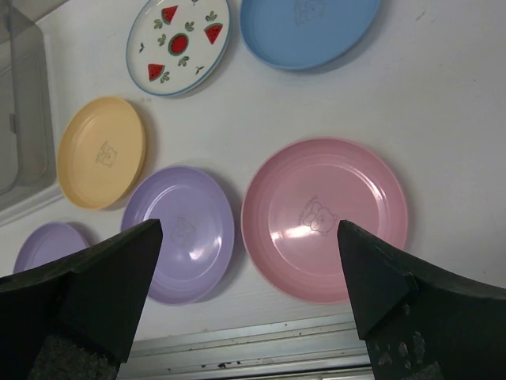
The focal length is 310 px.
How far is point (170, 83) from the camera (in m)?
0.513
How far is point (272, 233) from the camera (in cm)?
41.3
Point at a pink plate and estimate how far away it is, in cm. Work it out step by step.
Position in the image: (319, 182)
Edges: (261, 273), (381, 160)
Apparent span = sqrt((381 - 261)**2 + (273 - 160)**2) = 165 px
Physical span ~ 20.0 cm
Distance = focal length * physical span / apparent span = 310 * 20.0 / 165 = 37.6 cm
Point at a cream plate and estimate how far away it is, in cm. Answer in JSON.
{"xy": [178, 39], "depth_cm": 52.1}
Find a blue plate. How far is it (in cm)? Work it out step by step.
Position in the image: (292, 35)
Edges: (243, 34), (362, 34)
Apparent span = 362 - 243 = 119 px
Physical span ~ 16.8 cm
Distance = focal length * physical span / apparent span = 310 * 16.8 / 119 = 43.8 cm
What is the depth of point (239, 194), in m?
0.439
